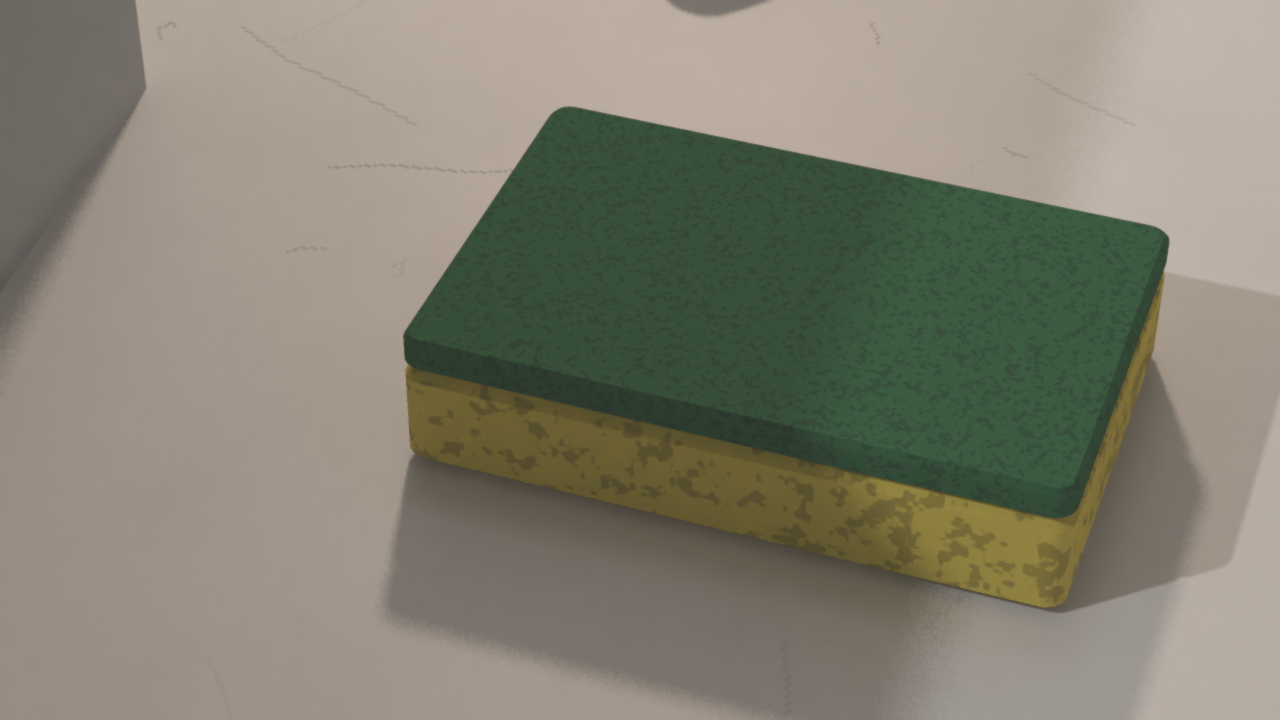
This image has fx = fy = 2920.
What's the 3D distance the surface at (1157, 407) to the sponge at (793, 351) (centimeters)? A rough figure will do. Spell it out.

seven centimetres

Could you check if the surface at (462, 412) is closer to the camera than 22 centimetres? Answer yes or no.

no

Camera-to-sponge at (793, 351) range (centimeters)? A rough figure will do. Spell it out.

forty-five centimetres

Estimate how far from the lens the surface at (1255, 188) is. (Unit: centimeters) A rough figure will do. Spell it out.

fifty-two centimetres

